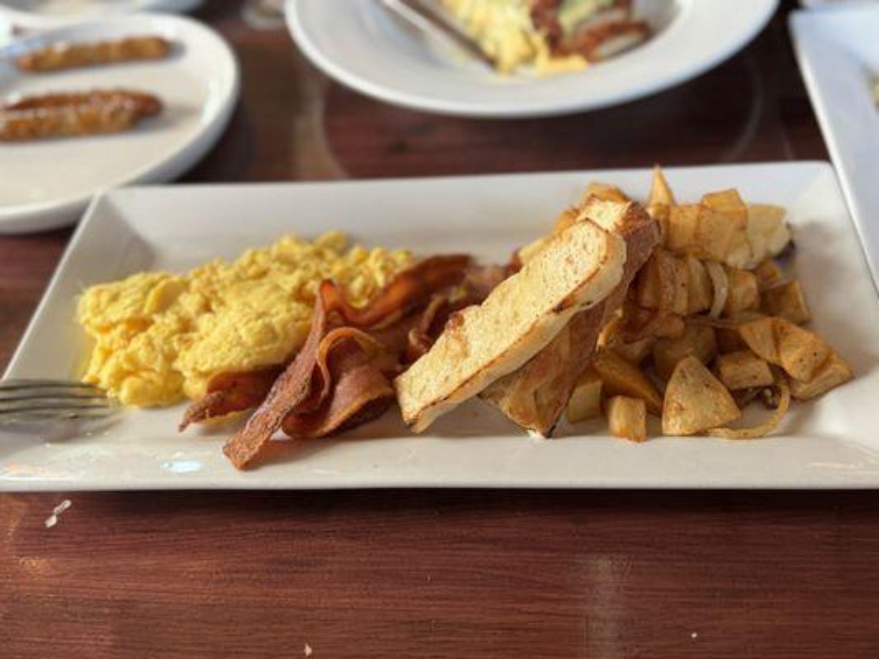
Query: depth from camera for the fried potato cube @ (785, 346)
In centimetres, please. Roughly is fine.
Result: 48
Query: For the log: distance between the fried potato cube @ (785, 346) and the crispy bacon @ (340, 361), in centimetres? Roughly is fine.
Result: 17
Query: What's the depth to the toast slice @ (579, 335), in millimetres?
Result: 474
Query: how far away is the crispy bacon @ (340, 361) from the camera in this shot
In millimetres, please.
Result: 509
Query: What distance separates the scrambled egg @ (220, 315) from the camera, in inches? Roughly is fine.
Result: 21
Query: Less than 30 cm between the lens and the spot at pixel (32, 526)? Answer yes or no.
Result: No
